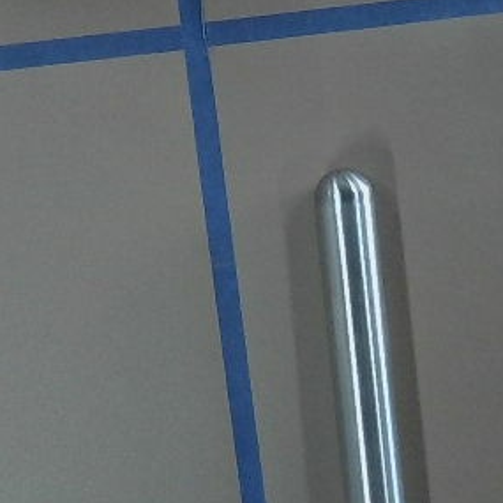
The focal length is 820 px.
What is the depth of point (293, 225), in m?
0.334
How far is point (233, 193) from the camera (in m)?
0.332
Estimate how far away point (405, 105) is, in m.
0.333
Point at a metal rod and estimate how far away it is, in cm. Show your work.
Pixel: (346, 219)
Edge pixels: (338, 390), (391, 385)
Apparent span = √((391 - 338)² + (390 - 385)²) = 53 px
Physical span ≈ 2.1 cm
Distance = focal length · physical span / apparent span = 820 · 2.1 / 53 = 32.5 cm
